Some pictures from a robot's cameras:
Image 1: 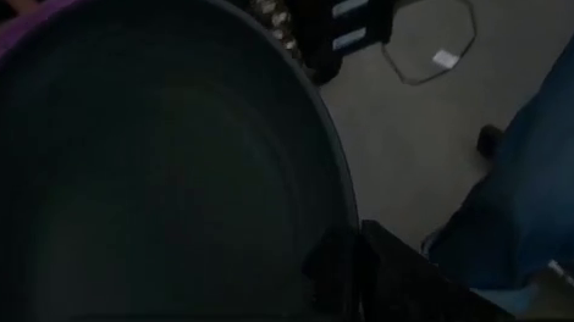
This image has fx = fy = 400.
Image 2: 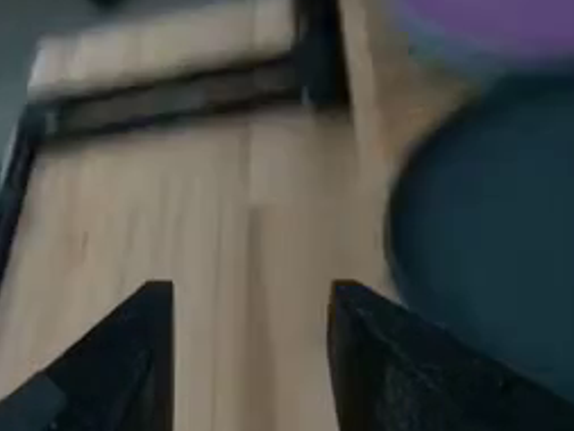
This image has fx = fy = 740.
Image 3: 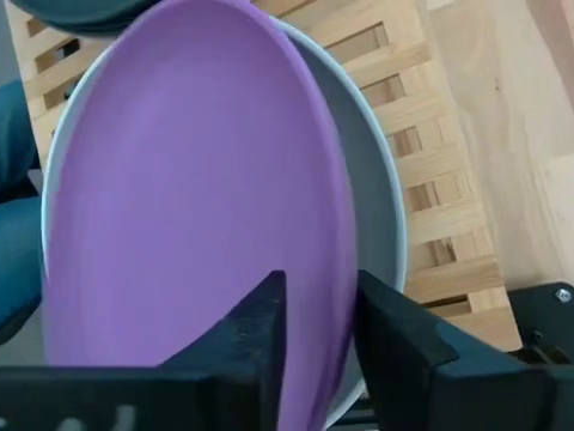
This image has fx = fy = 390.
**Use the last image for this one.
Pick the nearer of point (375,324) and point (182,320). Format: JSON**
{"answer": "point (375,324)"}

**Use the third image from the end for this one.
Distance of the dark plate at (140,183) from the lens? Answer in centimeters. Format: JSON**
{"answer_cm": 14.6}

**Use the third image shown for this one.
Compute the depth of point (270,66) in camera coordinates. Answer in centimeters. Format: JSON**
{"answer_cm": 12.6}

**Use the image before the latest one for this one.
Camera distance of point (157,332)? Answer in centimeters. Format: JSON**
{"answer_cm": 8.6}

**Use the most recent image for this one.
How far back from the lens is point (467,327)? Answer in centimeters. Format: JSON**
{"answer_cm": 17.7}

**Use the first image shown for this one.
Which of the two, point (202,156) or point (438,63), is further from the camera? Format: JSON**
{"answer": "point (438,63)"}

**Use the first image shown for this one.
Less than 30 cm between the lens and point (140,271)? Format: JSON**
{"answer": true}

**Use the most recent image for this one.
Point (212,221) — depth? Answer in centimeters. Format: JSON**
{"answer_cm": 15.8}

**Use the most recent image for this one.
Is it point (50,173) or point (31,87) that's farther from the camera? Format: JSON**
{"answer": "point (31,87)"}

